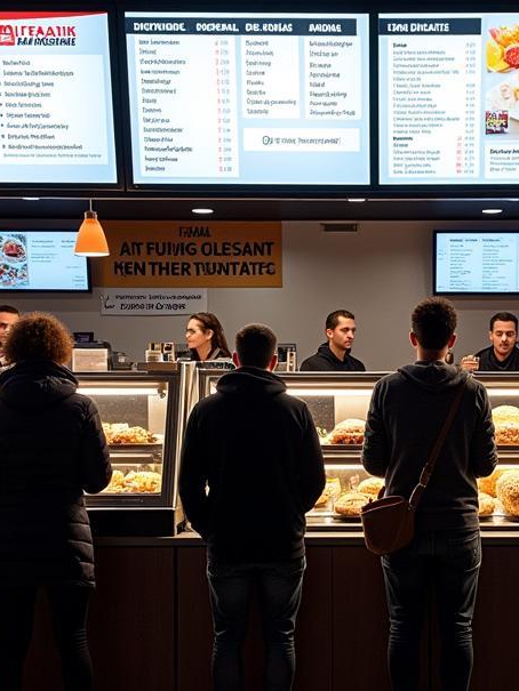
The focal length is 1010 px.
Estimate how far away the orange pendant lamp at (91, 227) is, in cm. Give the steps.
Endpoints: (91, 203), (106, 257)
Actual size ~ 35.0 cm
Size in pixels = sqrt((106 - 91)**2 + (257 - 203)**2) = 56 px
Distance from the camera = focal length * actual size / size in pixels = 1010 * 35.0 / 56 = 631.2 cm
